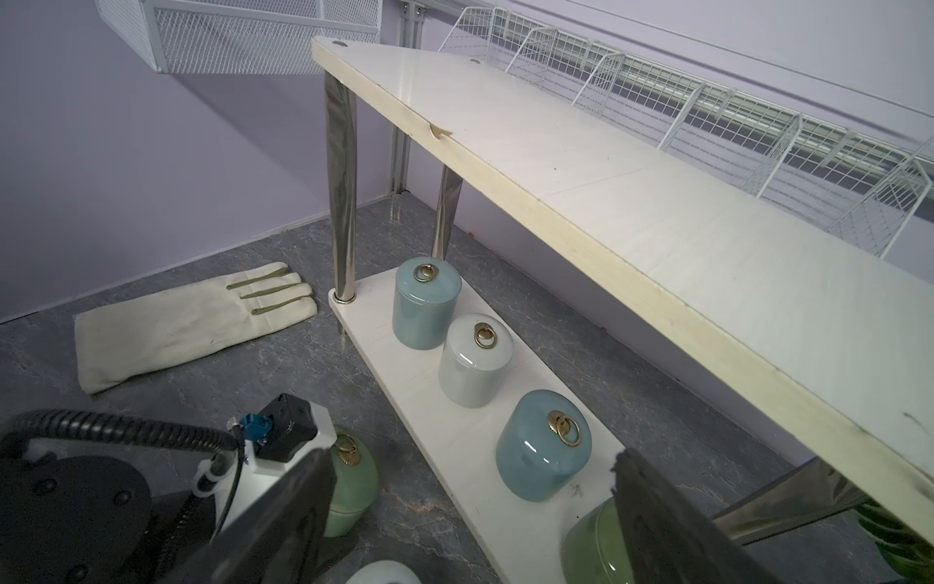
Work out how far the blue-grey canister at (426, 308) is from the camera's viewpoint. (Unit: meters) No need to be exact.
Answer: Depth: 0.37 meters.
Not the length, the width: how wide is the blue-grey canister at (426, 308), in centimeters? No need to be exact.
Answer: Approximately 7 centimeters.
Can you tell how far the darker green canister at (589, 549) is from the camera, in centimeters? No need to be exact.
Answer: Looks like 26 centimeters.
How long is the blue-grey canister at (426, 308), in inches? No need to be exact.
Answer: Maybe 4 inches.
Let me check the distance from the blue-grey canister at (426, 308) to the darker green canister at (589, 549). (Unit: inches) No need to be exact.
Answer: They're about 10 inches apart.
